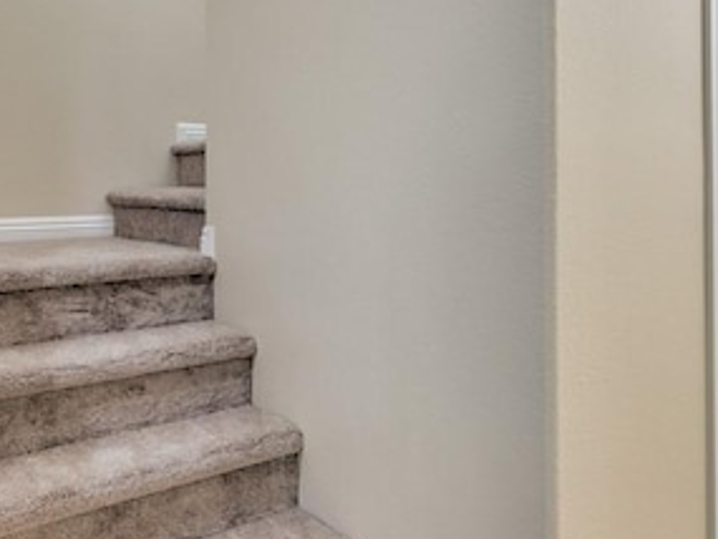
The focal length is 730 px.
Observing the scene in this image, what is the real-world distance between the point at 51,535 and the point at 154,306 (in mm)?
734

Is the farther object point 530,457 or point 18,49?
point 18,49

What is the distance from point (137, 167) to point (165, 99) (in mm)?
320

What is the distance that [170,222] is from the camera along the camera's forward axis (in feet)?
8.82

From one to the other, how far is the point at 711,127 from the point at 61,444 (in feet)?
5.08

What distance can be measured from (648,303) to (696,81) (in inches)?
18.0

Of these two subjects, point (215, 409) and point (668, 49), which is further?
point (215, 409)

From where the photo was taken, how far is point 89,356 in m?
1.84

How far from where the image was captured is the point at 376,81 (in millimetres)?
1493

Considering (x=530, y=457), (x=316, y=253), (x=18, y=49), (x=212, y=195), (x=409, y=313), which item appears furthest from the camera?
(x=18, y=49)

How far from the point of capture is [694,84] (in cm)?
133

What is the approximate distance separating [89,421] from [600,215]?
1.25 meters

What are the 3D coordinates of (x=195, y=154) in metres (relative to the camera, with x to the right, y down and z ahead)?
(-0.64, -0.47, 3.20)

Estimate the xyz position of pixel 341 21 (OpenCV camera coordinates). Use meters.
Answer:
(-0.03, -0.53, 1.61)

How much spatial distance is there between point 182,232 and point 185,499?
112 centimetres

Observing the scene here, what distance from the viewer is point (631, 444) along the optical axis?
1246 mm

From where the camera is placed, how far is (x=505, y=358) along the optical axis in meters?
1.21

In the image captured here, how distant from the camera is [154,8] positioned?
10.9 ft

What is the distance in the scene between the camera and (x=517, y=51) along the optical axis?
45.6 inches

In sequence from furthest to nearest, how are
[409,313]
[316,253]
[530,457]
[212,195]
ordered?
[212,195], [316,253], [409,313], [530,457]

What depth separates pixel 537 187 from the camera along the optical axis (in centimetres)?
113

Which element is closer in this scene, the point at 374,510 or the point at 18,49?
the point at 374,510

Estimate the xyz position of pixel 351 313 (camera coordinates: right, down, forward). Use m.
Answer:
(0.00, 0.09, 1.62)
